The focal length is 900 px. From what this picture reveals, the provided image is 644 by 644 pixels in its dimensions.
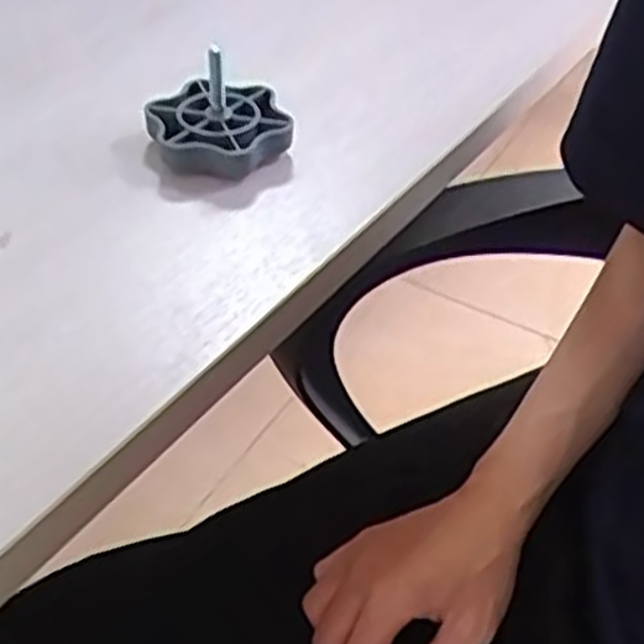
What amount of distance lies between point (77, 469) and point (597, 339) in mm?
309

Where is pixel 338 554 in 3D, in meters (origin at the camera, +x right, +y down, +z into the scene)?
(0.009, 0.137, 0.523)

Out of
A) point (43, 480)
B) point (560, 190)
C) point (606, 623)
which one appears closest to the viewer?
point (43, 480)

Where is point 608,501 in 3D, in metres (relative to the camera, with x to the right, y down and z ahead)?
(0.154, 0.096, 0.477)

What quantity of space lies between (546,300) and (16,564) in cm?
127.9

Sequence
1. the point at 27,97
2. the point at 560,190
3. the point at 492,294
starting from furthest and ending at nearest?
the point at 492,294
the point at 560,190
the point at 27,97

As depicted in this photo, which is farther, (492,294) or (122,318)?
(492,294)

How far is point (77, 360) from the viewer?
1.255ft

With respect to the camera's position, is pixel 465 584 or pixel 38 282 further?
pixel 465 584

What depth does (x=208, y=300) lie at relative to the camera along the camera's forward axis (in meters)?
0.41

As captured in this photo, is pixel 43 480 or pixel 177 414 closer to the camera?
pixel 43 480

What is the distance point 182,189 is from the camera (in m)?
0.47

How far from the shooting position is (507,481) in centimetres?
49.9

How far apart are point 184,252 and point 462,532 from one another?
0.21m

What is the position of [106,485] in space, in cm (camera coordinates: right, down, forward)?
(-8.3, 6.3, 34.4)

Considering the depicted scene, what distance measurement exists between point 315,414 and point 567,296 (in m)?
0.93

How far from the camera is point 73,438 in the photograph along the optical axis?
349mm

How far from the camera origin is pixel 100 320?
39.8 cm

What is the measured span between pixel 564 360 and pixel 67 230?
287 mm

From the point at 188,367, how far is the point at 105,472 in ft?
0.20

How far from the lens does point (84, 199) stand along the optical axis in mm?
463

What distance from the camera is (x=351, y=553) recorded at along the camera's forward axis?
0.52 meters

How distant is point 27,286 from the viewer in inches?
16.28
